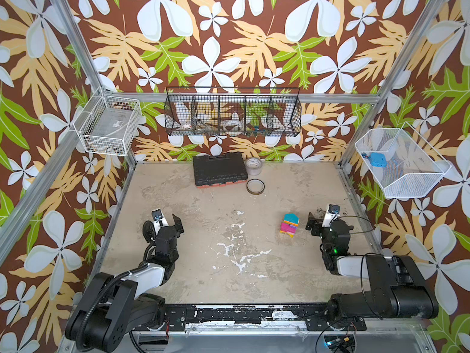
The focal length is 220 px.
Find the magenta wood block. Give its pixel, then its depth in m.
(284, 227), 0.917 m
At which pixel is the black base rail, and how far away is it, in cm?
(317, 318), 75.5 cm
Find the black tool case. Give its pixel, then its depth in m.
(210, 171), 1.134 m
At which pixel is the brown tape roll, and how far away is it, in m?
(253, 187), 1.117 m
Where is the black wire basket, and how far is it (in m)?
(204, 111), 1.007 m
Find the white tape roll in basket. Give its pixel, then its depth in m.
(231, 124), 1.007 m
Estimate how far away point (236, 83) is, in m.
0.916
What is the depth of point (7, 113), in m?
0.539
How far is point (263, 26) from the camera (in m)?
0.757
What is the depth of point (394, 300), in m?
0.433
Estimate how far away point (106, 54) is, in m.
0.830
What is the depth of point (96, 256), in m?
0.935
